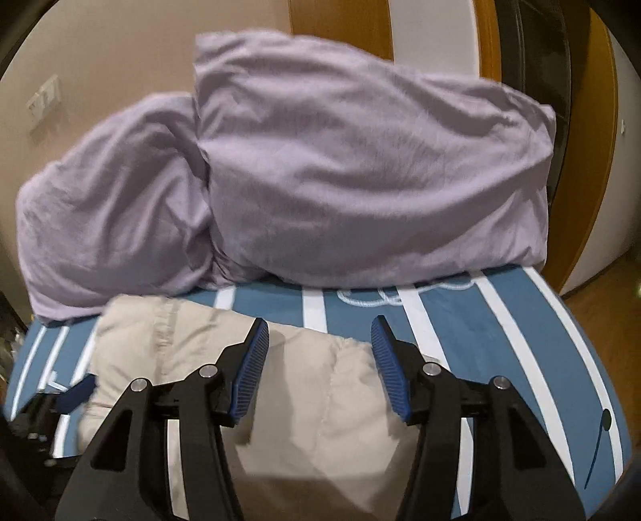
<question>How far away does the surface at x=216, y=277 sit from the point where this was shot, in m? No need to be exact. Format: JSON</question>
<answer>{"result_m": 0.36}</answer>
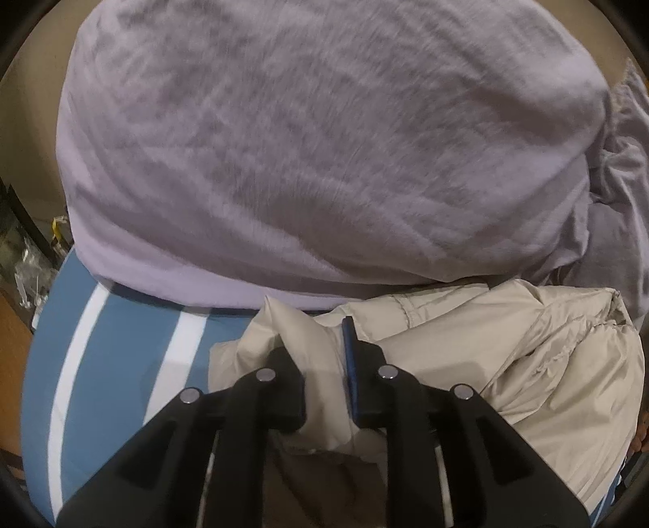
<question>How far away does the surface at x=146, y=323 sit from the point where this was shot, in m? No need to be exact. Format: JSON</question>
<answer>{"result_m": 0.19}</answer>
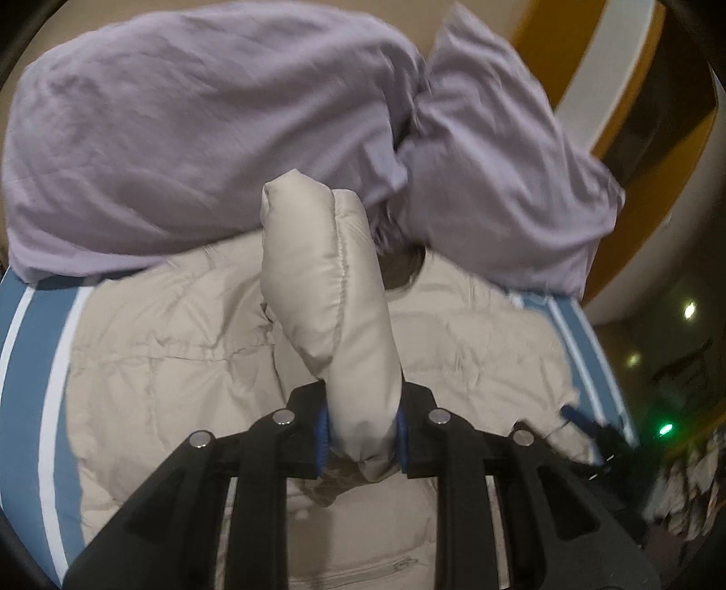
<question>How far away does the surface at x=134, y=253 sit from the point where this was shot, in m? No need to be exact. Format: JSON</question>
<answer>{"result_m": 0.24}</answer>
